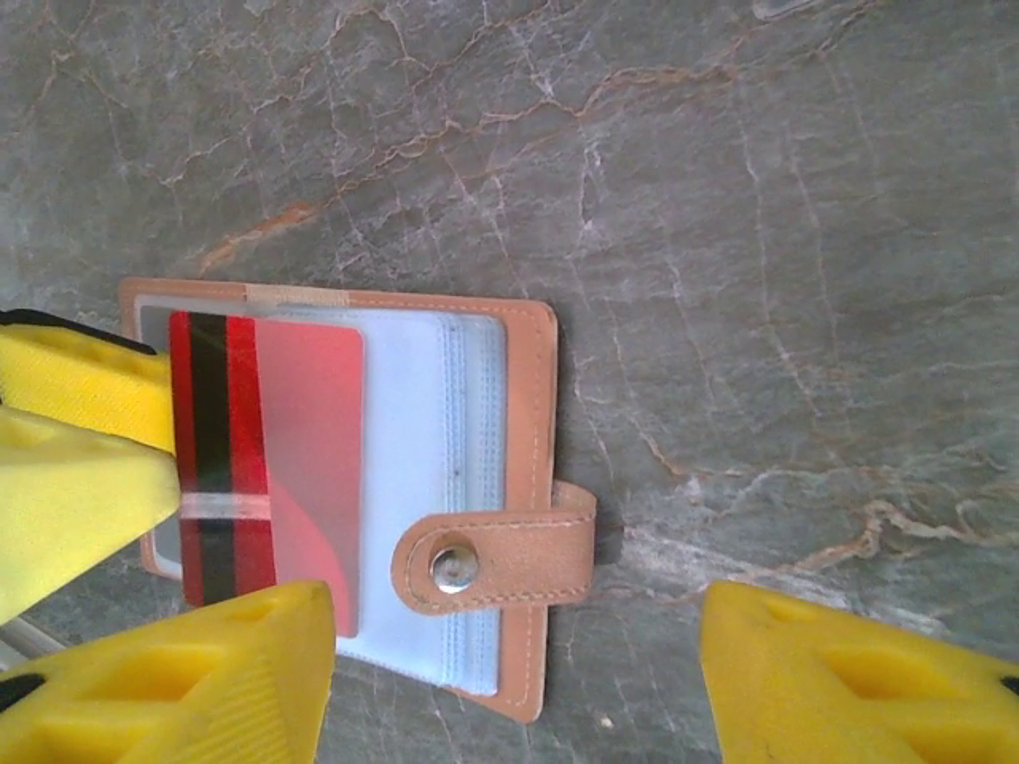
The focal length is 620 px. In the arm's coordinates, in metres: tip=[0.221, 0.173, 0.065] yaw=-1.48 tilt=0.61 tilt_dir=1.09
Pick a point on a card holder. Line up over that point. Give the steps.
Card holder: pixel (532, 548)
Where the gripper would land: (636, 508)
Error right in the image ≈ -0.016 m
Error up in the image ≈ -0.006 m
Image right, in the arm's axes = (cos(yaw), sin(yaw)) = (cos(-1.48), sin(-1.48)) = (0.091, -0.996)
Image up, in the arm's axes = (-sin(yaw), cos(yaw)) = (0.996, 0.091)
Move = error right · image right + error up · image up = -0.016 · (0.091, -0.996) + (-0.006) · (0.996, 0.091) = (-0.007, 0.015) m
Target = tip + move = (0.221, 0.173) + (-0.007, 0.015) = (0.214, 0.188) m
Distance to move = √((-0.007)² + 0.015²) = 0.017 m
Lined up to begin with (within 0.02 m)? 0.017 < 0.02, so yes
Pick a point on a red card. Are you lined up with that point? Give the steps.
Red card: pixel (309, 362)
Where the gripper would land: (636, 508)
Error right in the image ≈ -0.077 m
Error up in the image ≈ 0.030 m
Image right, in the arm's axes = (cos(yaw), sin(yaw)) = (cos(-1.48), sin(-1.48)) = (0.091, -0.996)
Image up, in the arm's axes = (-sin(yaw), cos(yaw)) = (0.996, 0.091)
Move = error right · image right + error up · image up = -0.077 · (0.091, -0.996) + 0.030 · (0.996, 0.091) = (0.023, 0.079) m
Target = tip + move = (0.221, 0.173) + (0.023, 0.079) = (0.244, 0.252) m
Distance to move = √(0.023² + 0.079²) = 0.082 m
Lined up (within 0.02 m)? 0.082 ≥ 0.02, so no
